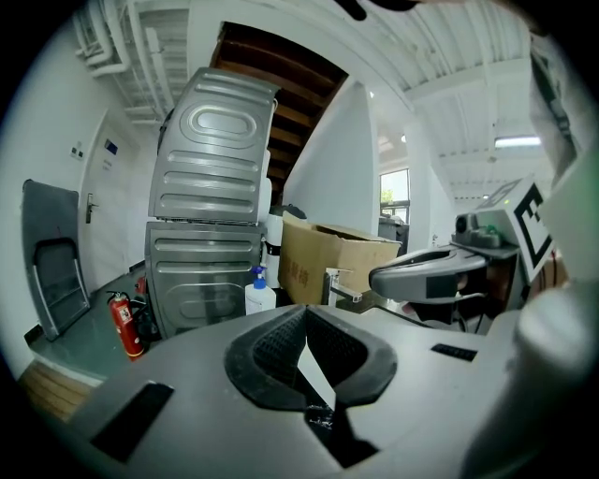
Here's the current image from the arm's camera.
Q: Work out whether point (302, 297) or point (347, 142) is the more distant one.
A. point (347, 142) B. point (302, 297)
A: A
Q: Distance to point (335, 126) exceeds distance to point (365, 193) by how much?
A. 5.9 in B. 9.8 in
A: B
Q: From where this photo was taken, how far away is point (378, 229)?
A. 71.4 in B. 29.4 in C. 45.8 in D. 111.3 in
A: C
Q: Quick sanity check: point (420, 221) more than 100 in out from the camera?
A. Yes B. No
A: B
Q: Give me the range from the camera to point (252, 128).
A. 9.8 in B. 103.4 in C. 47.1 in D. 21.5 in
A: D
